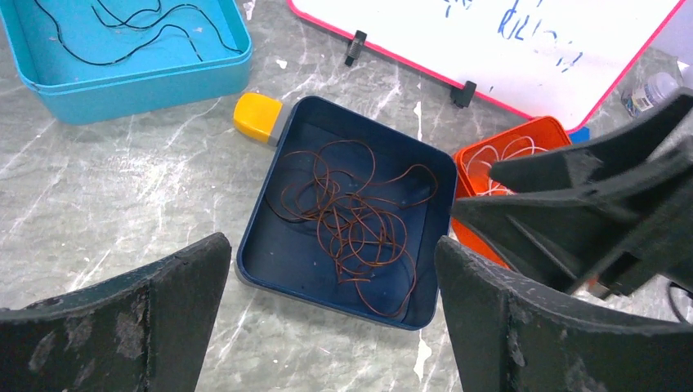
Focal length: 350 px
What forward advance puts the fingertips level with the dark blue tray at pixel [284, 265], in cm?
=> 8.5 cm
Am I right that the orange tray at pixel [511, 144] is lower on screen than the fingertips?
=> no
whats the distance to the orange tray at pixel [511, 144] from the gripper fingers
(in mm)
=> 396 mm
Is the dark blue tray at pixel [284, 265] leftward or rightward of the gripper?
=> left
